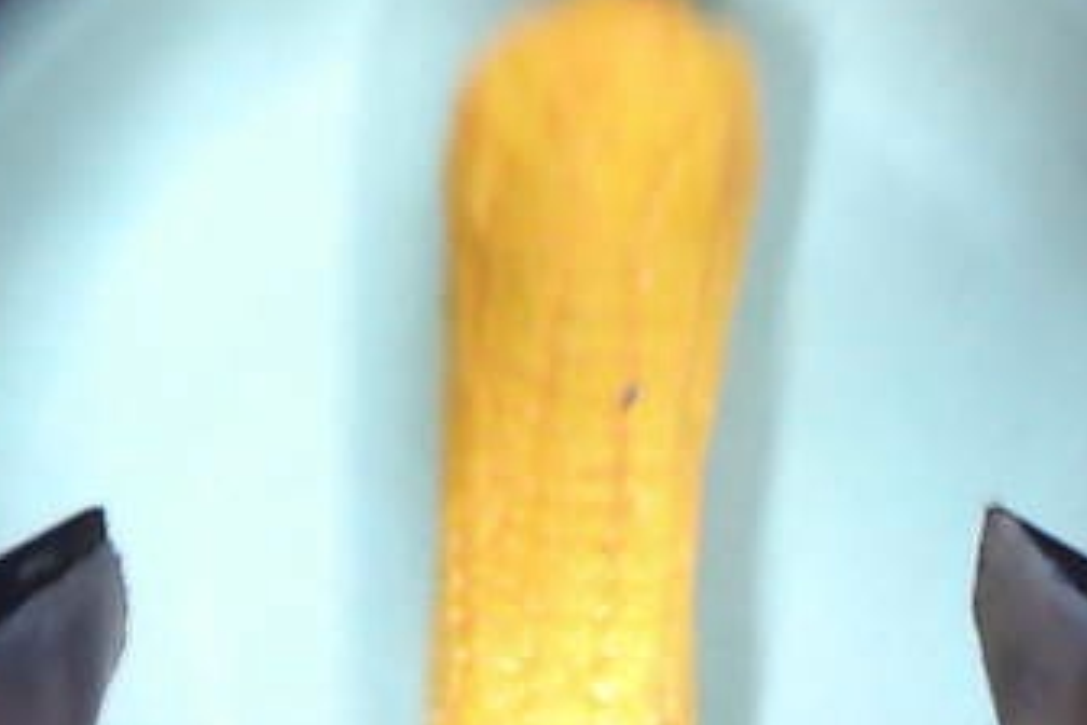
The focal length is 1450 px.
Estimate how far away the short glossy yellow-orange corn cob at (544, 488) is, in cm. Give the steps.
True size ≈ 3.1 cm
Opposite edges: (445, 486), (701, 493)
Apparent size = √((701 - 445)² + (493 - 486)²) = 256 px
Distance = focal length × true size / apparent size = 1450 × 3.1 / 256 = 17.6 cm
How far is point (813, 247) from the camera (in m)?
0.20
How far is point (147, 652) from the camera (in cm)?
20.8
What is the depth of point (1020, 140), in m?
0.20
